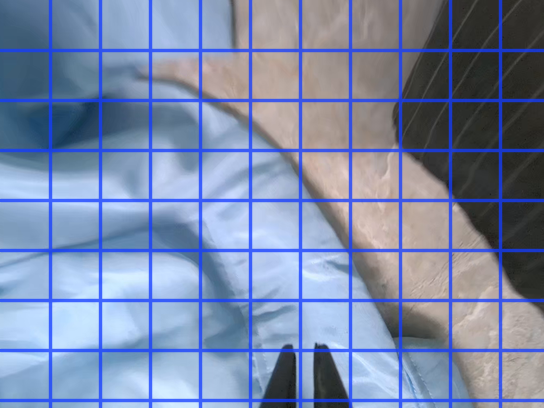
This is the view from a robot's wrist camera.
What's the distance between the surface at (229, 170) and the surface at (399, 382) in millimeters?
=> I get 183 mm.
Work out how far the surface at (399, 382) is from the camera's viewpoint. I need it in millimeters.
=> That's 180 mm.
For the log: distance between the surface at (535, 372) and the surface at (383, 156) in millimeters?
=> The distance is about 177 mm.
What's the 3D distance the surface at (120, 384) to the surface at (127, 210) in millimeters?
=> ~105 mm
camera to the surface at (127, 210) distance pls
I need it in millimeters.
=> It's 199 mm away.
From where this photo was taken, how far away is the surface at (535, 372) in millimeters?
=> I'd estimate 174 mm.
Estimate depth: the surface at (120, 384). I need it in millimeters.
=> Around 191 mm.
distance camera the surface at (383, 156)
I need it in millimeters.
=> I'd say 195 mm.
